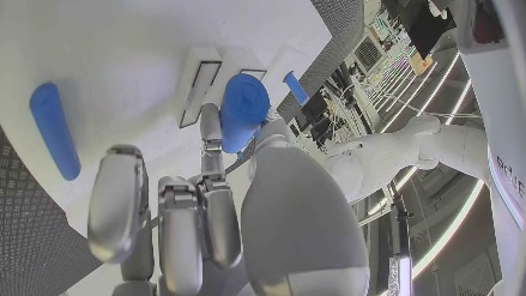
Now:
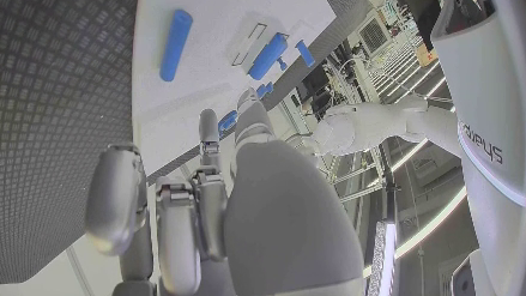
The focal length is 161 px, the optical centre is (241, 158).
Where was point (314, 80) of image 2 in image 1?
[312, 107]
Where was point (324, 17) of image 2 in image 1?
[318, 39]
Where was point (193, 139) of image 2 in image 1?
hidden
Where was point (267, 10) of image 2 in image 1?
[222, 36]
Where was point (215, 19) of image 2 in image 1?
[121, 74]
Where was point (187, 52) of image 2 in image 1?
[98, 129]
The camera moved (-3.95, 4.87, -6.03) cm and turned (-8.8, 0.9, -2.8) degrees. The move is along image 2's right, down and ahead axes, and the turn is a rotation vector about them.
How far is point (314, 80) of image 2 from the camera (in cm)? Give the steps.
Match in image 1: (312, 107)
Lens distortion: too large to triangulate
Depth by eye ≈ 182.5 cm
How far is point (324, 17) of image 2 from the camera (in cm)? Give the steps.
Match in image 1: (318, 39)
Lens distortion: too large to triangulate
Depth by eye ≈ 24.1 cm
